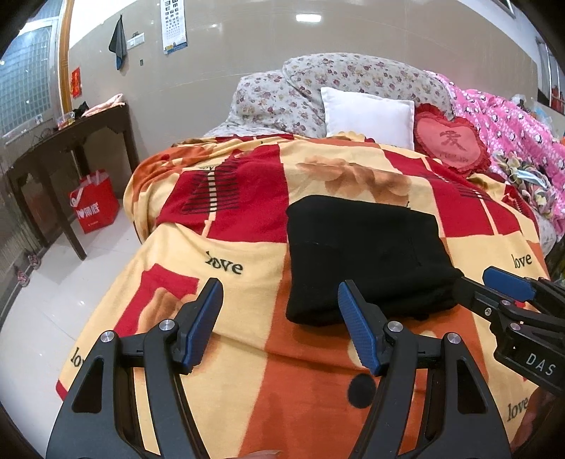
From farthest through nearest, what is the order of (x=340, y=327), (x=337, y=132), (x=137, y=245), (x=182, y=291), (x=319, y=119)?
(x=137, y=245) > (x=319, y=119) > (x=337, y=132) > (x=182, y=291) > (x=340, y=327)

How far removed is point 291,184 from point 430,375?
0.314 meters

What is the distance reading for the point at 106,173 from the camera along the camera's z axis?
1231 mm

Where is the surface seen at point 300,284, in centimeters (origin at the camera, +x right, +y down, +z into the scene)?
(1.8, 4.6, 18.3)

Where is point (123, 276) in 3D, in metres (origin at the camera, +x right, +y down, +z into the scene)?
(-0.220, 0.064, 0.245)

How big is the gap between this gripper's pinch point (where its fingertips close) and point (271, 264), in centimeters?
13.7

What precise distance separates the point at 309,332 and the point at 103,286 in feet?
3.770

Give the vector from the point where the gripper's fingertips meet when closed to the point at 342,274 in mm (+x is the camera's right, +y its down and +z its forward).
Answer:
(57, 4, 58)

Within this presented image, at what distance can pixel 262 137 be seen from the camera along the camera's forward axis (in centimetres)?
69.0

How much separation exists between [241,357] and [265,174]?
27.2cm

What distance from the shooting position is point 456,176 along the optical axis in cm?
39.9

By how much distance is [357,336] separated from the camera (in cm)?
8.3

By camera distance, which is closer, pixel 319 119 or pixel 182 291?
pixel 182 291

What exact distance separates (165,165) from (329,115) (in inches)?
24.40

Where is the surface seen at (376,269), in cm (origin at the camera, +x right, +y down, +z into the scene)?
(9.5, 3.8, 19.8)

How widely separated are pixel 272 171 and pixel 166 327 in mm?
310

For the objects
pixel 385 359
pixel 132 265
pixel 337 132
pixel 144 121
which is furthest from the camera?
pixel 144 121

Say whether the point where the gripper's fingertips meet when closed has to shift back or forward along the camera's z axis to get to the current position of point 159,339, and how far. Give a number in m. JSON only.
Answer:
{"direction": "back", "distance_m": 0.067}

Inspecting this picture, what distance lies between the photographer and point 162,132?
1270mm

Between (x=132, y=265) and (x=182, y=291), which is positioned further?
(x=132, y=265)

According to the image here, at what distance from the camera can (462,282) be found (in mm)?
107

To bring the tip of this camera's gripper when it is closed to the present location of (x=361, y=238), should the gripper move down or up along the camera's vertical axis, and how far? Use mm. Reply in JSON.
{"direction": "up", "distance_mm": 27}

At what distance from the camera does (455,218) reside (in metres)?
0.277

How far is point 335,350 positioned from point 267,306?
0.085 metres

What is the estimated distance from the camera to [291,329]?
19.9cm

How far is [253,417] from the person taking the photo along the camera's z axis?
13.1cm
